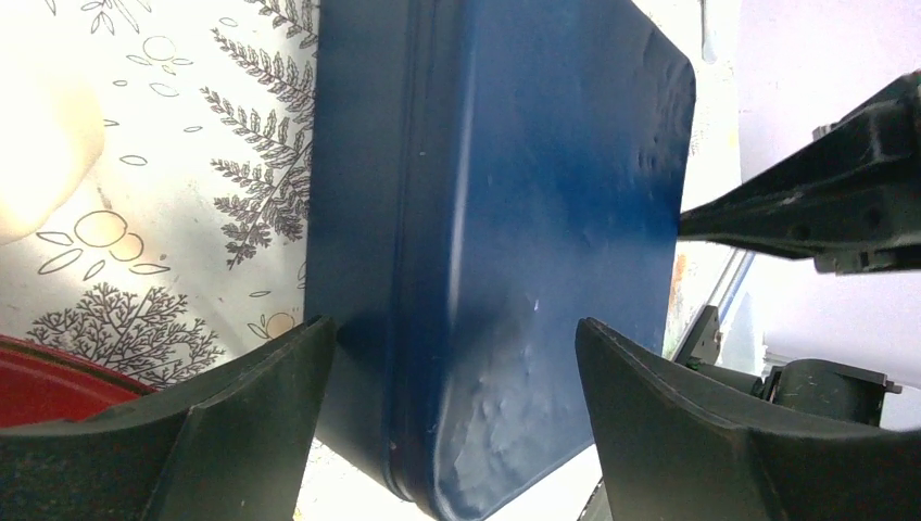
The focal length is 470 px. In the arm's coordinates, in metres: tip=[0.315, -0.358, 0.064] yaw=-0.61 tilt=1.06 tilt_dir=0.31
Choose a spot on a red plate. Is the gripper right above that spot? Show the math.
Red plate: pixel (55, 385)
Spot straight below the gripper: (456, 324)
Gap right in the image ≈ -0.094 m
Gap up in the image ≈ -0.003 m
Image right, in the arm's axes = (cos(yaw), sin(yaw)) = (cos(-0.61), sin(-0.61)) = (0.820, -0.573)
Image up, in the arm's axes = (-sin(yaw), cos(yaw)) = (0.573, 0.820)
Move = gap right × image right + gap up × image up = -0.094 × (0.820, -0.573) + (-0.003) × (0.573, 0.820) = (-0.079, 0.051) m
Target = tip + move = (0.315, -0.358) + (-0.079, 0.051) = (0.236, -0.307) m
Distance to move = √((-0.079)² + 0.051²) = 0.094 m
Lined up (within 0.02 m)? 0.094 ≥ 0.02, so no
